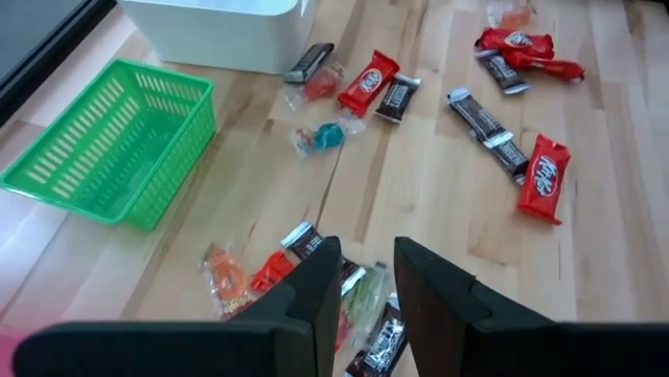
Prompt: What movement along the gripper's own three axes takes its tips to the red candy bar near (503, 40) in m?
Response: 0.186 right, 0.088 up, 0.341 forward

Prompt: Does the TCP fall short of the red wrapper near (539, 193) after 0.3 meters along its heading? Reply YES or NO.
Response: NO

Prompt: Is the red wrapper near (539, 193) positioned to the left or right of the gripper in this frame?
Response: right

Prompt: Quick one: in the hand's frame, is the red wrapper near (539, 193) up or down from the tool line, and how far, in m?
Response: 0.050 down

